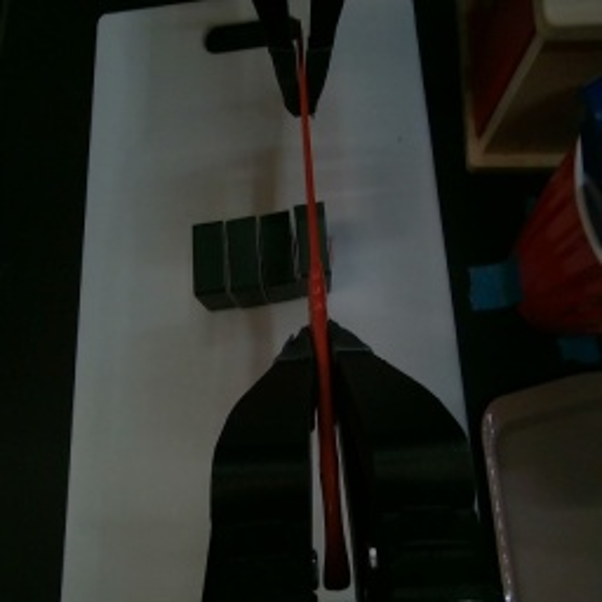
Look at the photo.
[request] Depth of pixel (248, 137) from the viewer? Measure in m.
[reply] about 0.307 m
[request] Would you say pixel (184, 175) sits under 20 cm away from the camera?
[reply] no
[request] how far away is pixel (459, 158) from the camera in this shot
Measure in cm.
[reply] about 28.6 cm
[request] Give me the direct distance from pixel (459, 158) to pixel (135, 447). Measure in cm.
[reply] about 29.3 cm
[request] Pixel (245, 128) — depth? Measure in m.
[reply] about 0.309 m
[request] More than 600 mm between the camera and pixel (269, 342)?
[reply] no
